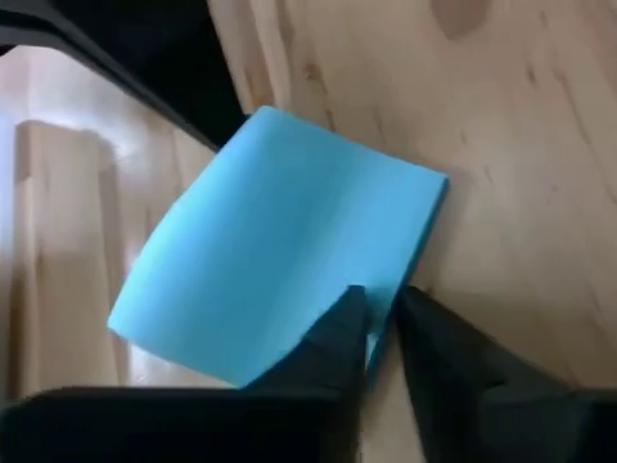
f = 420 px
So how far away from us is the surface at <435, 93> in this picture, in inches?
About 4.4 in from the camera.
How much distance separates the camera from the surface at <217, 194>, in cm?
Estimated at 11.9 cm.
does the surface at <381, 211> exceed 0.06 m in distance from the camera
Yes
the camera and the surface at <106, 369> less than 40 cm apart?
Yes
